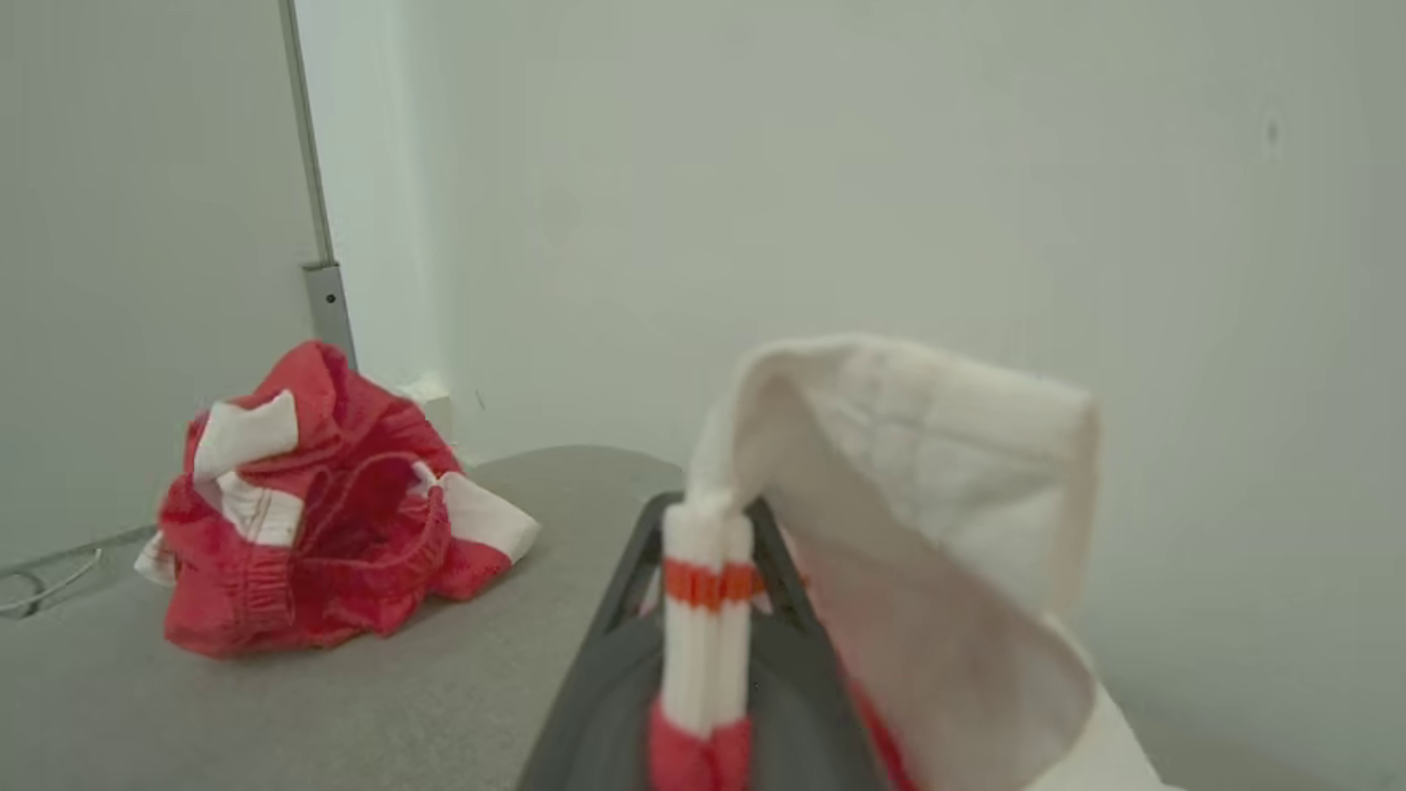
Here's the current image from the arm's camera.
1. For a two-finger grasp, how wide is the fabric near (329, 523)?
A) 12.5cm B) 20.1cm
A) 12.5cm
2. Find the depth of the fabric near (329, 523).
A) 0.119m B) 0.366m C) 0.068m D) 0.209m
B) 0.366m
